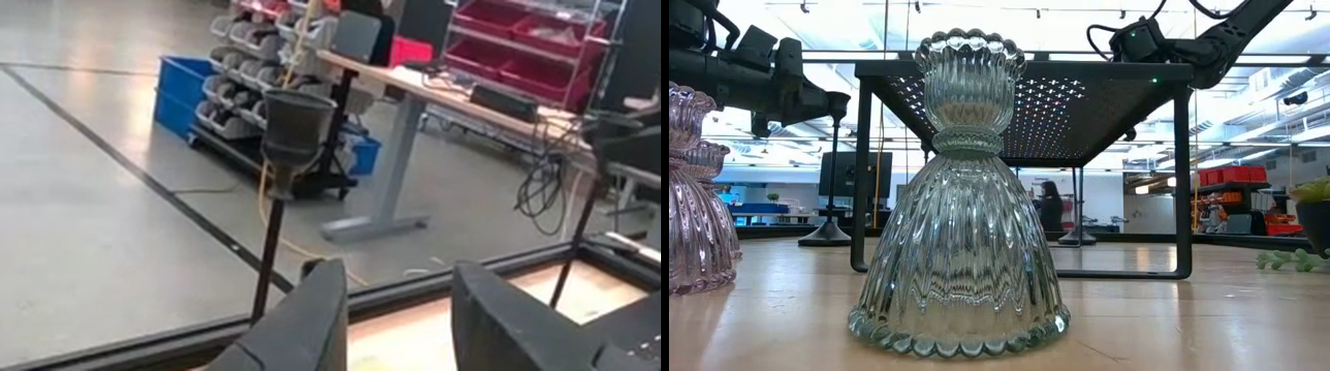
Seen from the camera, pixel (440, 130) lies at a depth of 18 ft.
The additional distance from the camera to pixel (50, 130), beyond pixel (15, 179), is 2 ft.
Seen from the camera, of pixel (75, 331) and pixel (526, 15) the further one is pixel (526, 15).
